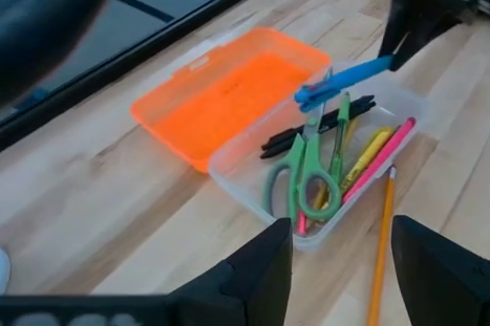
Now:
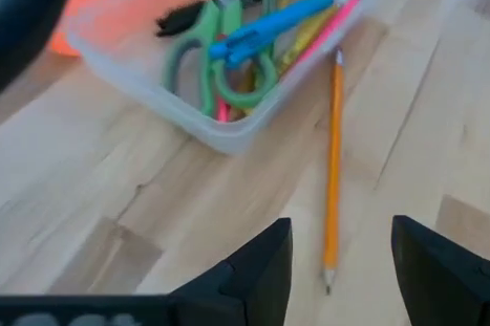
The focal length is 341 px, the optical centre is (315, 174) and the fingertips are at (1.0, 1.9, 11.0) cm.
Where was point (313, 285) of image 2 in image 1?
out of view
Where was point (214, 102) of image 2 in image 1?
[296, 213]
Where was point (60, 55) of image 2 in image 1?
[200, 171]
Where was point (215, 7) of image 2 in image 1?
[301, 140]
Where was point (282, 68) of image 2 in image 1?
[347, 185]
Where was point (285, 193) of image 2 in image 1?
[342, 284]
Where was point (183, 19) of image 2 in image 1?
[280, 143]
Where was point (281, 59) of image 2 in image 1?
[346, 177]
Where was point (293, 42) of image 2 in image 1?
[357, 162]
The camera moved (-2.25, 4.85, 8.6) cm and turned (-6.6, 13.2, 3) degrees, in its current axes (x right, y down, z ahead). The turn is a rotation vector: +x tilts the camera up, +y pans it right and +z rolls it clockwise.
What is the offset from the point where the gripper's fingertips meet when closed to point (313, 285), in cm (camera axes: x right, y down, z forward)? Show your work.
Same point in image 1: out of view, so can't triangulate
Depth by eye ≈ 18.3 cm
Right of the camera = (x - centre x) · depth / focal length = (313 - 315) · 18.3 / 341 = -0.1 cm
Down from the camera = (y - centre y) · depth / focal length = (285 - 174) · 18.3 / 341 = 6.0 cm
Offset = (right, down, depth) - fingertips = (-0.1, 6.0, 18.3) - (1.0, 1.9, 11.0) = (-1.1, 4.1, 7.3) cm
Between the fingers? no
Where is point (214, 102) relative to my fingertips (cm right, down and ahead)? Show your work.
Same point in image 1: (296, 213)
Lens distortion: small
With the camera's turn undone = (296, 213) rotated by (6.6, -13.2, -3) degrees = (216, 177)
Disparity in y = 177 - 102 = 75 px
Pixels from centre = 177 - 174 = 3 px
Depth = (focal length · move down - pixels from centre · move ahead) / disparity = (341 · 4.85 - 3 · 8.6) / 75 = (1653.85 - 25.8) / 75 = 1628.05 / 75 = 21.7 cm
Right of the camera = (x - centre x) · depth / focal length = (214 - 315) · 21.7 / 341 = -6.4 cm
Down from the camera = (y - centre y) · depth / focal length = (102 - 174) · 21.7 / 341 = -4.6 cm
Offset = (right, down, depth) - fingertips = (-6.4, -4.6, 21.7) - (1.0, 1.9, 11.0) = (-7.4, -6.5, 10.7) cm
Between the fingers? no
